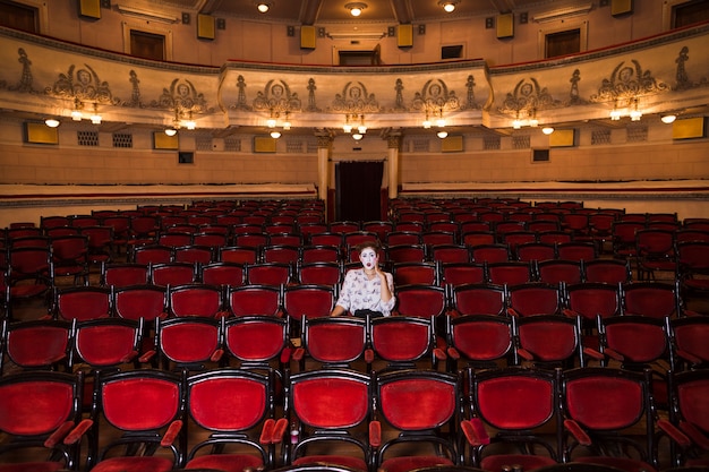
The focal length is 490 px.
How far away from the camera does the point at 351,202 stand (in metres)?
19.2

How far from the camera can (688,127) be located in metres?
13.6

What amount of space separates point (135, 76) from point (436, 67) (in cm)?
918

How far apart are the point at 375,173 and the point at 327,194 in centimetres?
232

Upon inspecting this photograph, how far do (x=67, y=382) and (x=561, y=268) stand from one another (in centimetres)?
505

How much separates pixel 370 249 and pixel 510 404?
1.99m

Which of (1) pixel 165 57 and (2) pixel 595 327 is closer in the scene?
(2) pixel 595 327

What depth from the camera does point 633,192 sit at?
42.7 ft

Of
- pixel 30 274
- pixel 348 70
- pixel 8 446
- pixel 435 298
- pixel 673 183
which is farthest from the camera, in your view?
pixel 348 70

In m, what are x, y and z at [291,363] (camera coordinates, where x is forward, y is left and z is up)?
(4.99, 0.65, -1.32)

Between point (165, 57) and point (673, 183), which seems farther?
point (165, 57)

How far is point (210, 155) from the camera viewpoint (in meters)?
17.8

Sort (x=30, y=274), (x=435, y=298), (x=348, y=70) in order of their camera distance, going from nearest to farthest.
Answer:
(x=435, y=298)
(x=30, y=274)
(x=348, y=70)

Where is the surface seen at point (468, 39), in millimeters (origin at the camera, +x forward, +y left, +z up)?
(18625, -4366, 7559)

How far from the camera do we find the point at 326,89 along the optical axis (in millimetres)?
15758

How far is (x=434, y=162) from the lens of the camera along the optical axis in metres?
18.7

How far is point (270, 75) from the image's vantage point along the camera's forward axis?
15.4 m

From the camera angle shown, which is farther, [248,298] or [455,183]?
[455,183]

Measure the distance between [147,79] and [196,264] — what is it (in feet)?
36.4

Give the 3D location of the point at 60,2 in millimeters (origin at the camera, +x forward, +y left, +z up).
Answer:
(15430, 9339, 7414)

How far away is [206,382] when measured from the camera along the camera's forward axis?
2863mm

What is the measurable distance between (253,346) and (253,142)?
1537cm

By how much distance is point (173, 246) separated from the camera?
764cm
